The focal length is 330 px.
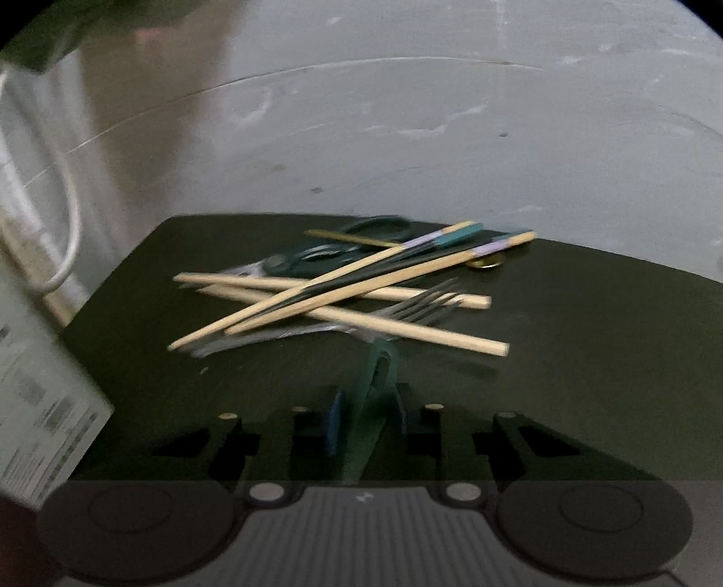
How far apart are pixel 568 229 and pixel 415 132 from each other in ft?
0.487

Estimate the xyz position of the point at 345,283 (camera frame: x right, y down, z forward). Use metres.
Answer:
(-0.013, -0.017, 0.216)

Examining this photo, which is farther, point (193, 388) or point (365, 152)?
point (365, 152)

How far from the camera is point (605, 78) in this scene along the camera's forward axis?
5.55 inches

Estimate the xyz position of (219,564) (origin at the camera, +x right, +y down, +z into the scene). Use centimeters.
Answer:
(-2.1, 3.7, 3.5)

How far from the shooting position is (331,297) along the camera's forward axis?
0.208 m

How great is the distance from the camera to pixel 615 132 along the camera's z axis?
0.166m

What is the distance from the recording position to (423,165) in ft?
0.799

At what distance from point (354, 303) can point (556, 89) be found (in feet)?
0.681

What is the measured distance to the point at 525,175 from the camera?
0.723ft

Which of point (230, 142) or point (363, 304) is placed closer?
point (363, 304)

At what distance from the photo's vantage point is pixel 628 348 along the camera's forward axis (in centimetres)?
16.9

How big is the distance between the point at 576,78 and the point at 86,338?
0.446 metres

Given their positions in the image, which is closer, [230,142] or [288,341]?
[288,341]

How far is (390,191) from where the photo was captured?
26.9 cm

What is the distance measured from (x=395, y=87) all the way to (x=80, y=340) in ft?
1.127

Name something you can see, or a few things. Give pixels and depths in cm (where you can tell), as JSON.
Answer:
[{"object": "fork", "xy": [420, 302], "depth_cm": 20.9}, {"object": "dark green handle", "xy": [379, 361]}, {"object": "black table", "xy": [587, 361], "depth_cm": 16.9}, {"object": "gold spoon", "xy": [486, 262], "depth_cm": 22.6}]

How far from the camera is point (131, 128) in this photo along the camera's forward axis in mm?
273
